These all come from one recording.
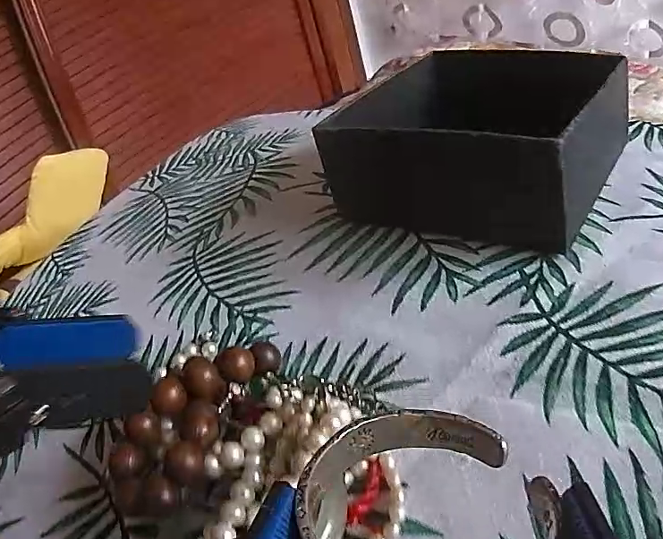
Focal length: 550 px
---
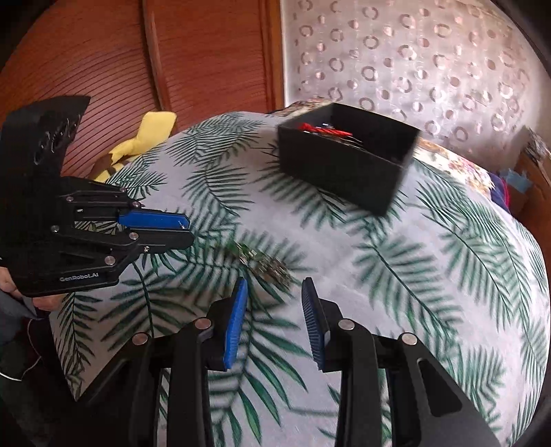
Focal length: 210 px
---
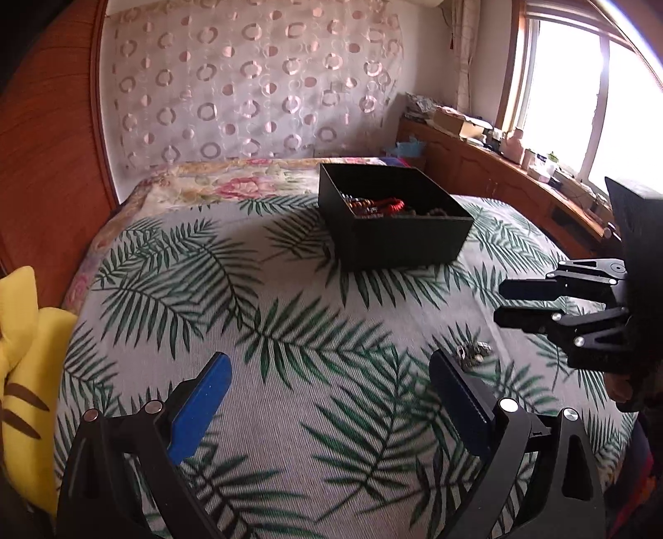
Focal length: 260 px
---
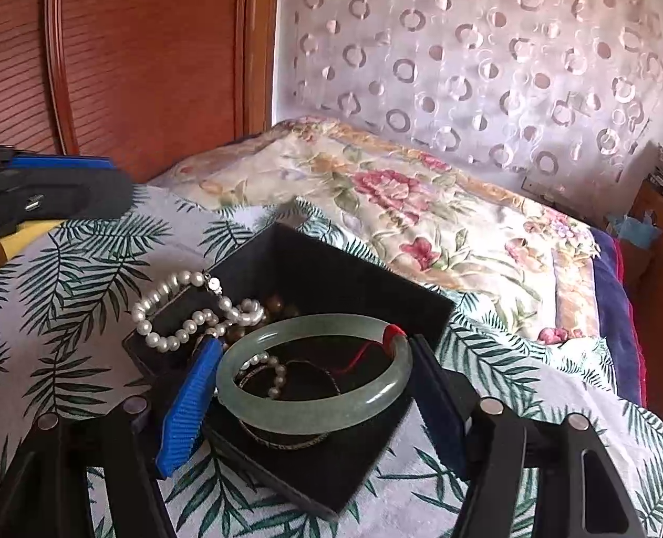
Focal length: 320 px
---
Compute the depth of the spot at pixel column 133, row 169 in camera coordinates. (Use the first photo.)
40.4 inches
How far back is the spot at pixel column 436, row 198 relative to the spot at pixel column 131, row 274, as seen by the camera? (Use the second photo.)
1.5 inches
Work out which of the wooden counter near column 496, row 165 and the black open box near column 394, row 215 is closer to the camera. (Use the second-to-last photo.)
the black open box
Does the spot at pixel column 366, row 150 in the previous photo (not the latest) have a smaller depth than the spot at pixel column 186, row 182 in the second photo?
no
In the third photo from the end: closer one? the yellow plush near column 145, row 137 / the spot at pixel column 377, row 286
the spot at pixel column 377, row 286
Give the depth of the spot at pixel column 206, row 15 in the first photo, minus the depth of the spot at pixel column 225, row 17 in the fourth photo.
10.6 inches
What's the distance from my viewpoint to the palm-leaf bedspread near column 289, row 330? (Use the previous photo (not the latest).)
7.0 inches
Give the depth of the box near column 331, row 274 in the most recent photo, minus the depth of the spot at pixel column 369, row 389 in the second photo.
6.2 inches
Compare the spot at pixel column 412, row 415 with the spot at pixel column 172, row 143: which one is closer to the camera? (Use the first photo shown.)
the spot at pixel column 412, row 415
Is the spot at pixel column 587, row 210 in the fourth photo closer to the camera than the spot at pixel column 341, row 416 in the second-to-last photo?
no
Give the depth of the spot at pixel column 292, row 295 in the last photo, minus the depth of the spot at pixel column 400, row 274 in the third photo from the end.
3.2 inches
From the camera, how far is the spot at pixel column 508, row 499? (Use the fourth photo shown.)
1.7 inches
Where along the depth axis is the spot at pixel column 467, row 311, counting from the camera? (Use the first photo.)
8.6 inches
